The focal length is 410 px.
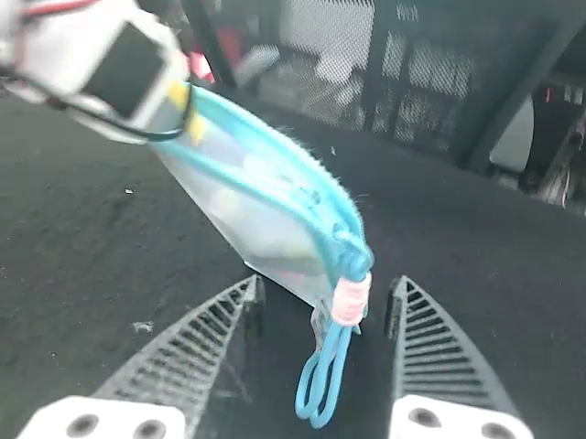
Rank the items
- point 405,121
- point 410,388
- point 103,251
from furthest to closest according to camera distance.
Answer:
point 405,121
point 103,251
point 410,388

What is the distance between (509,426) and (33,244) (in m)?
0.410

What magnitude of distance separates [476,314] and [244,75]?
46.1 centimetres

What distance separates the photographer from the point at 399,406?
0.079 metres

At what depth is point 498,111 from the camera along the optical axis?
1.499 ft

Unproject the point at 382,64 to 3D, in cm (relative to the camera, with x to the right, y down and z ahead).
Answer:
(11.6, -18.6, 50.9)

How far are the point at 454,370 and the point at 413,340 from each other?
0.48 inches

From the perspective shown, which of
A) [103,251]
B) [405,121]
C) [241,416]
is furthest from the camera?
[405,121]

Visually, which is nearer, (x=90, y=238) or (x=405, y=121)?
(x=90, y=238)

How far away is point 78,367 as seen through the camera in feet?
0.976

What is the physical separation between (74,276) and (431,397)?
1.119 feet

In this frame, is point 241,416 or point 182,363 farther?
point 241,416

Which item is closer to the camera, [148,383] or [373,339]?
[148,383]

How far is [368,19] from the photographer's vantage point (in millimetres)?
483

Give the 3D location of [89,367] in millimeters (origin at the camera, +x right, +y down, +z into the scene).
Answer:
(-142, 108, 297)

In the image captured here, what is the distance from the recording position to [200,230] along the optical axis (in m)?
0.384

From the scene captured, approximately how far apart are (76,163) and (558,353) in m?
0.487

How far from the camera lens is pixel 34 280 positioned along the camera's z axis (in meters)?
0.352

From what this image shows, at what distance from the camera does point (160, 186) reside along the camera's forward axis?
43.2 centimetres

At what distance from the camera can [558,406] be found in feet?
0.887

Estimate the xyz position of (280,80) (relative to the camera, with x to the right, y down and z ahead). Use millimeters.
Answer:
(-10, -200, 610)

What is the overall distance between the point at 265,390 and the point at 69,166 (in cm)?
33.6

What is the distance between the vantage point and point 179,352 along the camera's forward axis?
0.097 metres
